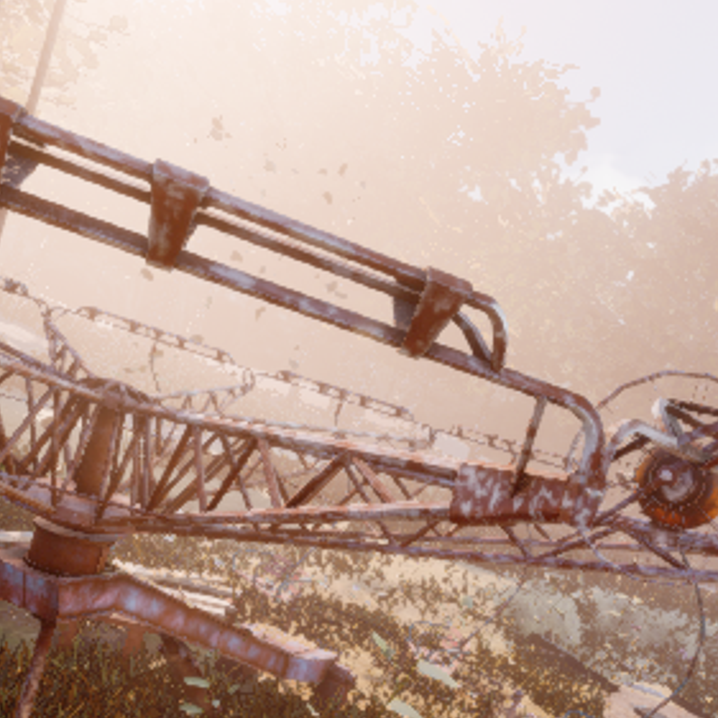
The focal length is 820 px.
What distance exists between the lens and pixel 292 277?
200 ft

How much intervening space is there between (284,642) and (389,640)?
497 cm

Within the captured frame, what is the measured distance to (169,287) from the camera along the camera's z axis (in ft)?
237

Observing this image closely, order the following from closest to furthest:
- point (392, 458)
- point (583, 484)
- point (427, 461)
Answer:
point (583, 484) < point (427, 461) < point (392, 458)

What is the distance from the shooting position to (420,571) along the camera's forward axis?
65.2ft

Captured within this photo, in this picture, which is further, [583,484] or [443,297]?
[583,484]

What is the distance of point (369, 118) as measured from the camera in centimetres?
6699

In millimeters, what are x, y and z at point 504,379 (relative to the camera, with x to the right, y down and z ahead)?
(310, 51, 1711)

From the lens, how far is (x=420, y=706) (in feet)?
36.5

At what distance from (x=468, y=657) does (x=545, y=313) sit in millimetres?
58151

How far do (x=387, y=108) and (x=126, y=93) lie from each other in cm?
1908

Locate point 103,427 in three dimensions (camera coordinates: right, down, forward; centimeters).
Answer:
(-183, 55, 612)

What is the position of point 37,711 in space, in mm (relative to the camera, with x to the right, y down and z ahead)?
(-3197, 3540, 7956)

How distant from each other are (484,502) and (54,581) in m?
4.52

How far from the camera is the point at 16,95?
28.0 metres

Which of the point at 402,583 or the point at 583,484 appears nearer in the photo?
the point at 583,484

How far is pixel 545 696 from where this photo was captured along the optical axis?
1350cm

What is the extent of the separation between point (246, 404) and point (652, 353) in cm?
2788

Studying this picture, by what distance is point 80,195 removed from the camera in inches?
2544

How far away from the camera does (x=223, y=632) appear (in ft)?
26.3

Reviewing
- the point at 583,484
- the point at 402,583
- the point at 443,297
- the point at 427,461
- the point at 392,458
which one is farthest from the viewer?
the point at 402,583

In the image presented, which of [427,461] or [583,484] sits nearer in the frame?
[583,484]

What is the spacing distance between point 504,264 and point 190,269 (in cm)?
6982
